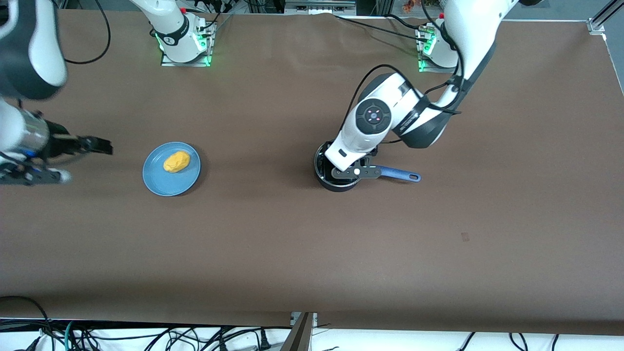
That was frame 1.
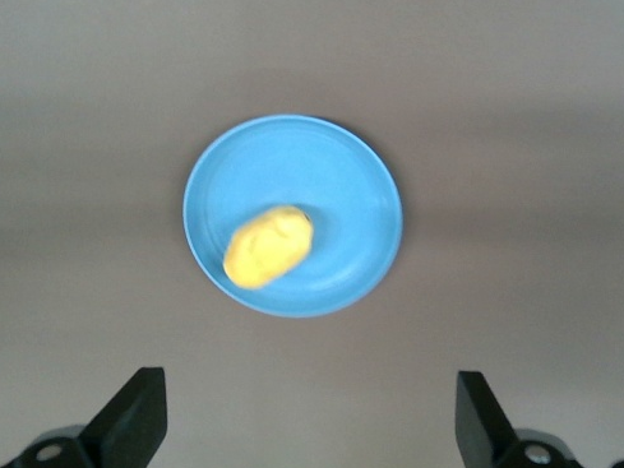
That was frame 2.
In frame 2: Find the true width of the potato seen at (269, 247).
approximately 0.055 m
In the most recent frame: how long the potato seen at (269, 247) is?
approximately 0.089 m
